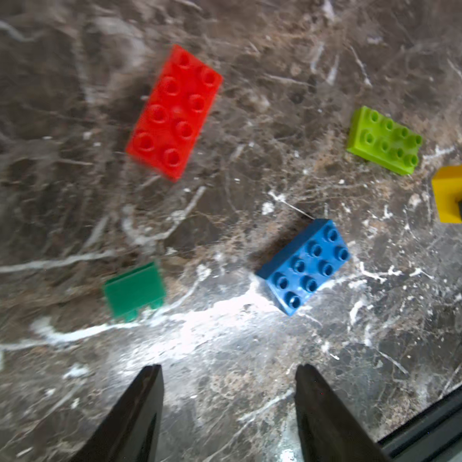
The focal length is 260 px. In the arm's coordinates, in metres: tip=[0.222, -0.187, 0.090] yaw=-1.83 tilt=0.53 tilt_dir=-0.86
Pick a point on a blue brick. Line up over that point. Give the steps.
Blue brick: pixel (304, 265)
Spot straight below the gripper: (189, 306)
Gap right in the picture ~ 0.075 m
Gap up in the picture ~ 0.026 m
Picture right, in the arm's axes = (cos(yaw), sin(yaw)) = (cos(-1.83), sin(-1.83)) = (-0.256, -0.967)
Picture up, in the arm's axes = (-sin(yaw), cos(yaw)) = (0.967, -0.256)
Move = gap right * picture right + gap up * picture up = 0.075 * (-0.256, -0.967) + 0.026 * (0.967, -0.256) = (0.006, -0.079) m
Target = tip + move = (0.222, -0.187) + (0.006, -0.079) = (0.228, -0.266) m
Length of the move = sqrt(0.006**2 + (-0.079)**2) = 0.079 m
Lined up before the move (within 0.02 m)? 0.079 >= 0.02, so no
